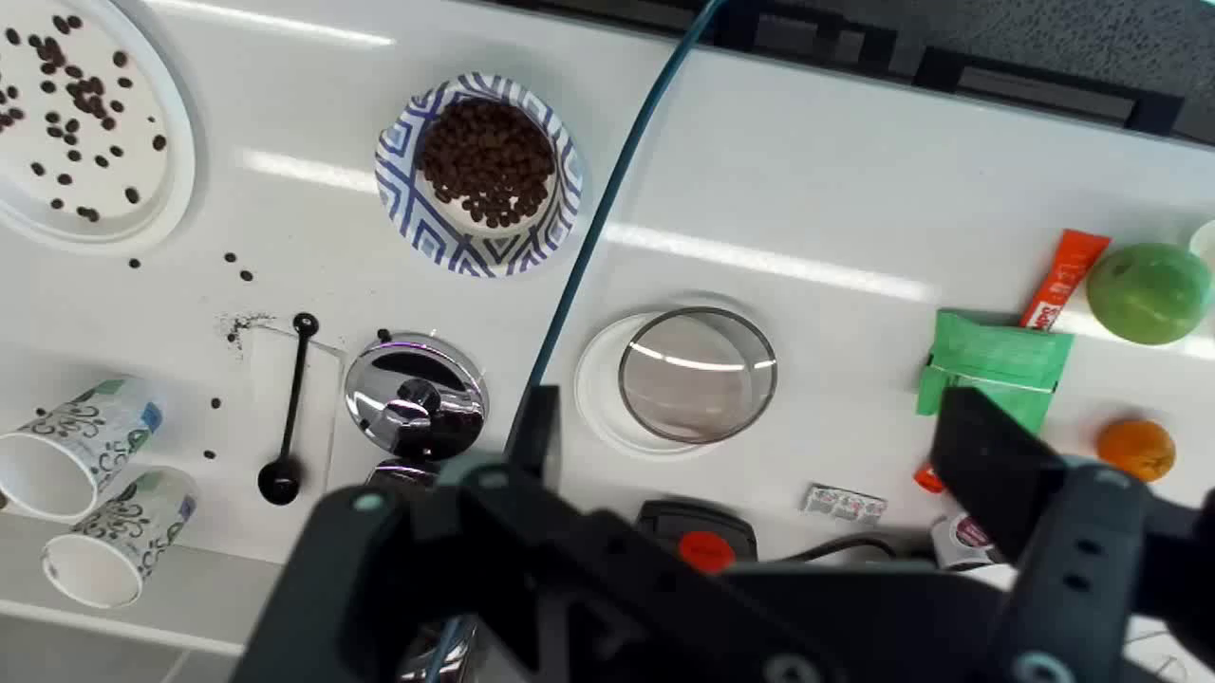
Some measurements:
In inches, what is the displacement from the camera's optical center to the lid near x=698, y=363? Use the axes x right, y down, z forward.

(2.9, 0.7, 23.4)

